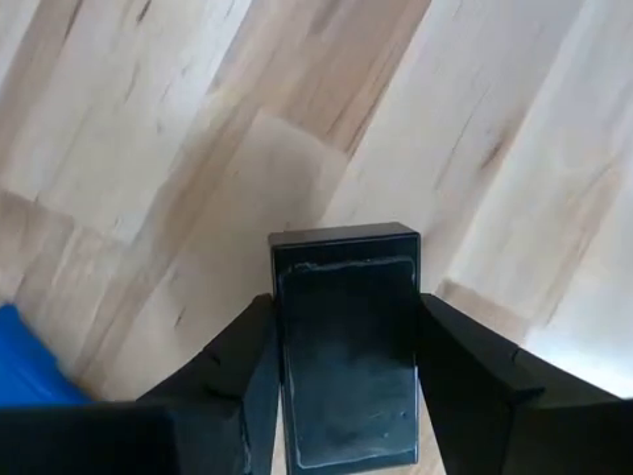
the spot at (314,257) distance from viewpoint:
9.2 cm.
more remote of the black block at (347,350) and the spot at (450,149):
The spot at (450,149).
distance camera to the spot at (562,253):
14.5 cm.
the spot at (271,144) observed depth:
12.0 cm.
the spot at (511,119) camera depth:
13.4 cm.
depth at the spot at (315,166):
12.3 cm.
